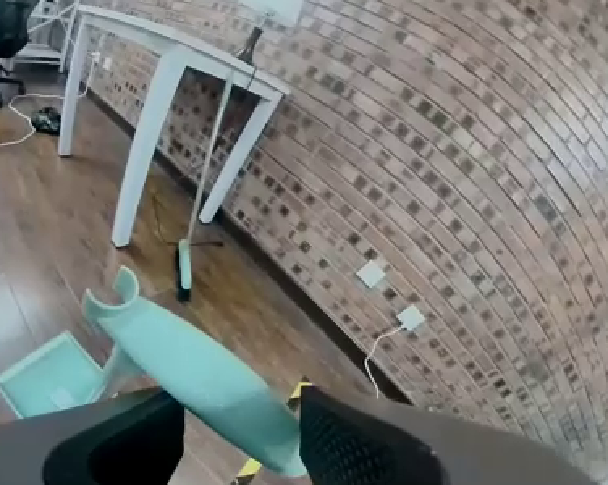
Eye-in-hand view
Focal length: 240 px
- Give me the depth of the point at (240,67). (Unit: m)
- Approximately 0.667 metres
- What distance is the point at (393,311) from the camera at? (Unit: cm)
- Approximately 105.8 centimetres
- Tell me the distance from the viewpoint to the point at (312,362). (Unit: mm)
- Approximately 1008 millimetres
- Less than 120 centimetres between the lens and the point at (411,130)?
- Yes
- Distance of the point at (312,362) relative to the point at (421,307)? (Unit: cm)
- Approximately 51.8 centimetres
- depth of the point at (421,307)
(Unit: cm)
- Approximately 101.1 centimetres
